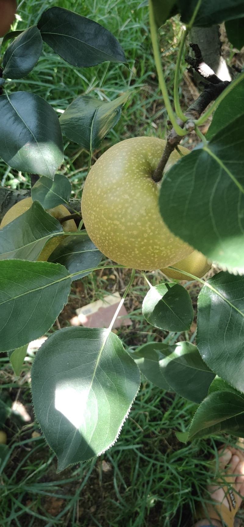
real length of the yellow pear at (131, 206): 7.2 cm
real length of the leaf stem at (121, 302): 5.5 cm
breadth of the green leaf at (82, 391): 6.7 cm
